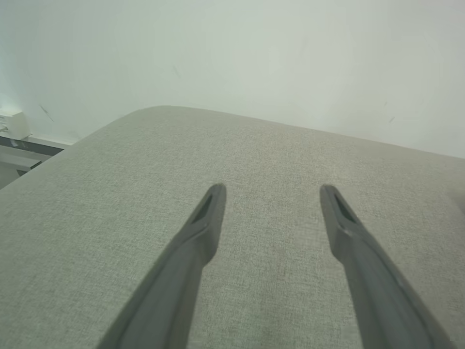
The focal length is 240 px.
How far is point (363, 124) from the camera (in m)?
0.630
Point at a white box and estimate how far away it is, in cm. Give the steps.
Location: (8, 119)
Edge pixels: (7, 110), (15, 139)
Apparent size = √((15 − 7)² + (139 − 110)²) = 30 px
True size ≈ 9.7 cm
Distance from the camera = focal length × true size ÷ apparent size = 240 × 9.7 ÷ 30 = 77.6 cm
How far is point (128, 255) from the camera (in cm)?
19.5
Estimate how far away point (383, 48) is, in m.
0.530
